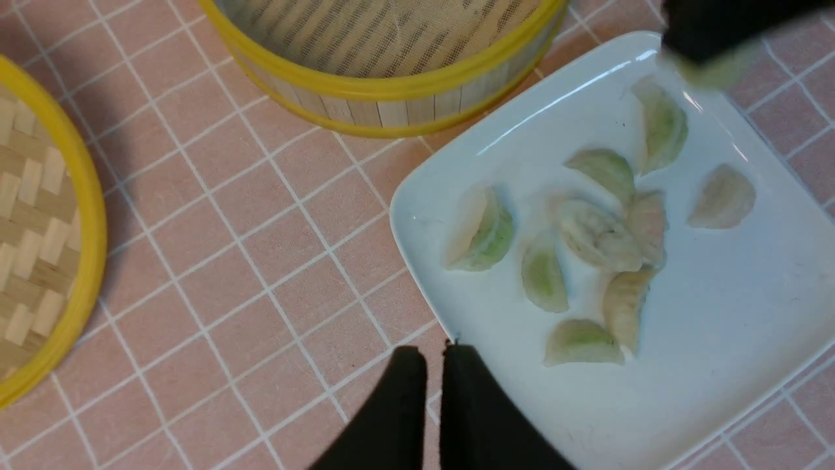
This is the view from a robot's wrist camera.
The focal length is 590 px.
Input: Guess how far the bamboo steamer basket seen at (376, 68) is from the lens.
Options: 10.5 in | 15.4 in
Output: 15.4 in
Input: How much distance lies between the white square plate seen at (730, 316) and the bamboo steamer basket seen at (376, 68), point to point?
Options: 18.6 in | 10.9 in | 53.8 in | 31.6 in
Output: 10.9 in
